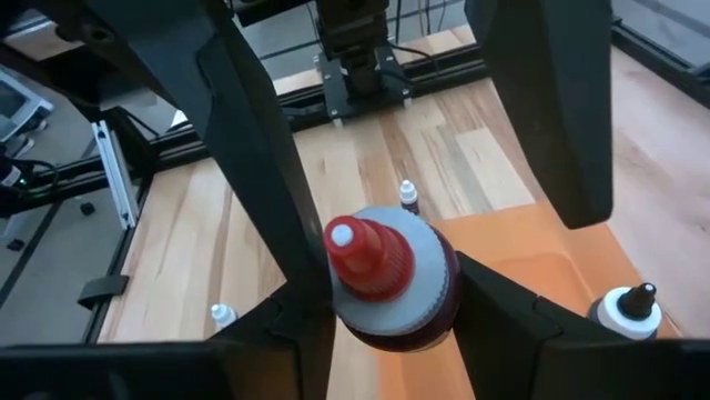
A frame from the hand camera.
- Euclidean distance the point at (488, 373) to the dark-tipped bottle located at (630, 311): 7 inches
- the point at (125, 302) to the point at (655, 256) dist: 21 inches
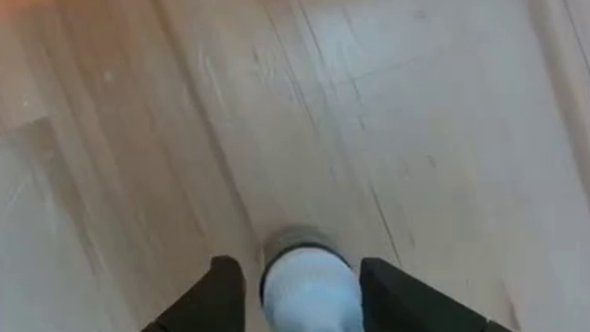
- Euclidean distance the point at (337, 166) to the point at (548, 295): 2 inches
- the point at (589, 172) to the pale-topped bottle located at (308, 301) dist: 3 inches
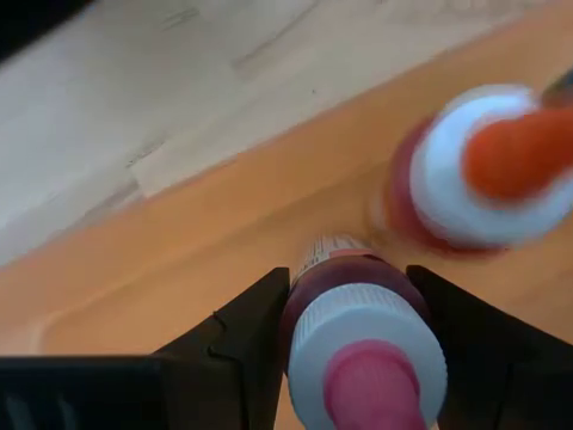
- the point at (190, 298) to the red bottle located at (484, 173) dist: 5 inches
